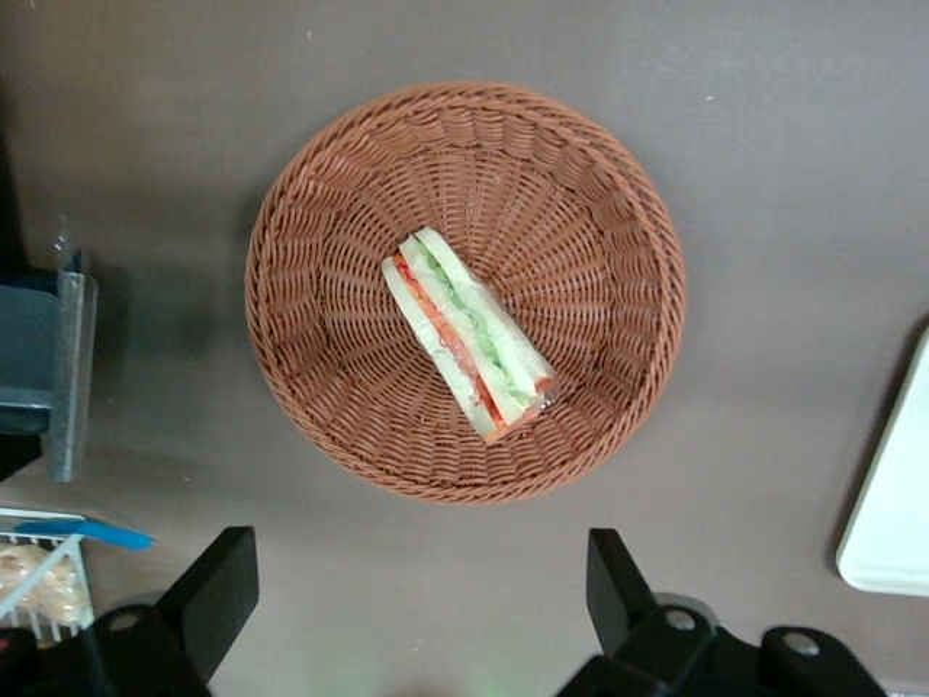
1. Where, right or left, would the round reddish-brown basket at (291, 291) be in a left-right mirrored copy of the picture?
right
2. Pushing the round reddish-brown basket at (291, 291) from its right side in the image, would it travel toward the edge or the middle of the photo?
the edge
